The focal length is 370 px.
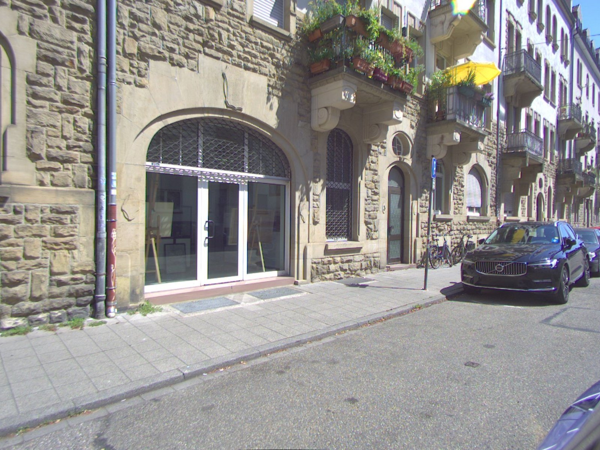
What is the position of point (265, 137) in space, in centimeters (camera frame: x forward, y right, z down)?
(795, -75, -182)

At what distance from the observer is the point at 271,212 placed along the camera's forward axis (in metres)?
8.85

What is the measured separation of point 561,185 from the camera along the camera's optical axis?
2542 centimetres

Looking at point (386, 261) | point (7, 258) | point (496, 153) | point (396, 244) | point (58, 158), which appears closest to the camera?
point (7, 258)

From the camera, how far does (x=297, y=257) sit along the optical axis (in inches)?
330

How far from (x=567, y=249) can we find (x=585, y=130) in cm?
2815

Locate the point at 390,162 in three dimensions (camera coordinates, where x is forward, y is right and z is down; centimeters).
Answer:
(1086, 260, -175)

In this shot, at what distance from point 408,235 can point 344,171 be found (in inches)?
134

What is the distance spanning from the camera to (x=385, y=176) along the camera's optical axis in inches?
428

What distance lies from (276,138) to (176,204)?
290 cm

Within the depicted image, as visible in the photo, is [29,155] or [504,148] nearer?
[29,155]

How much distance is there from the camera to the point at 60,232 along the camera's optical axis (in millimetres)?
4955

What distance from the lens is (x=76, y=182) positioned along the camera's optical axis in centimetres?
513

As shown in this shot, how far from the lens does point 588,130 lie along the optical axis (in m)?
31.2

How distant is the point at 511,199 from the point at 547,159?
20.2ft

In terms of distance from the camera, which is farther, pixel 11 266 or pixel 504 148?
pixel 504 148

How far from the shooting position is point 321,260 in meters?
8.77

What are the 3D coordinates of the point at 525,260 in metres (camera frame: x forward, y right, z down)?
(7.53, 4.43, 0.68)

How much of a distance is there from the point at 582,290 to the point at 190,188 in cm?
1089

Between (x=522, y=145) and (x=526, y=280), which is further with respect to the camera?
(x=522, y=145)

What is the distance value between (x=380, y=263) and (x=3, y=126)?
882 cm

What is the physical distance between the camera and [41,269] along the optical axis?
482 centimetres

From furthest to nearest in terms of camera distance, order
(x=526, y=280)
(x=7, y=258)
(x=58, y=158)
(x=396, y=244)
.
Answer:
(x=396, y=244), (x=526, y=280), (x=58, y=158), (x=7, y=258)
